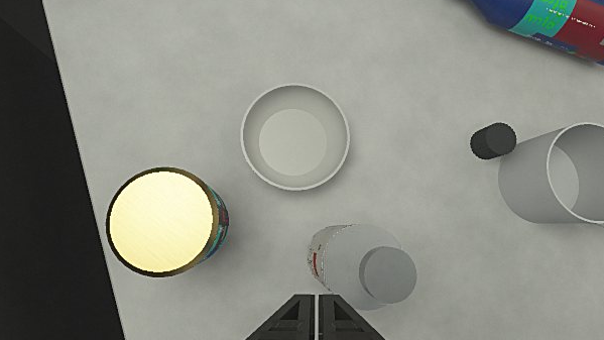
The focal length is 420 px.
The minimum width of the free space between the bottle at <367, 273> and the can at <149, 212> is 8 cm.
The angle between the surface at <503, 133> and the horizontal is 0°.
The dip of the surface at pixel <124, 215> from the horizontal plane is 0°.
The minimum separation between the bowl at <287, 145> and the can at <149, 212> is 4 cm.
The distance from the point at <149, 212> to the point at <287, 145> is 16 cm.
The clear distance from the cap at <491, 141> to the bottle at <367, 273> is 15 cm.
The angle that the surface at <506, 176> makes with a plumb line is 1°.
